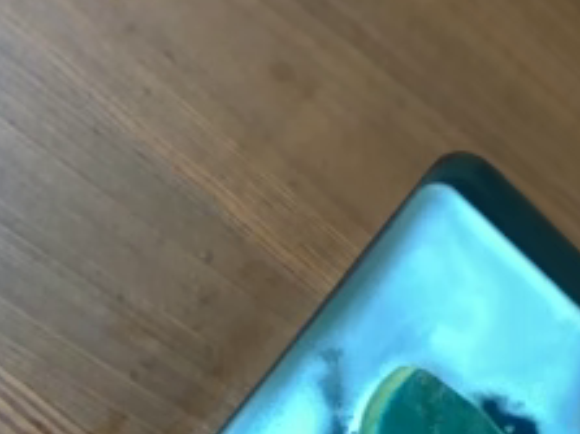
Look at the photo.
### what is distance of the spot at (61,354) to the camera
A) 57.8 cm B) 41.2 cm
B

### How much is the distance from the spot at (61,354) to the spot at (500,206)?
A) 51.0 cm B) 12.2 cm C) 24.9 cm
C

### So how far is the spot at (404,427) from the spot at (284,183)?
A) 14.6 cm B) 21.1 cm
A

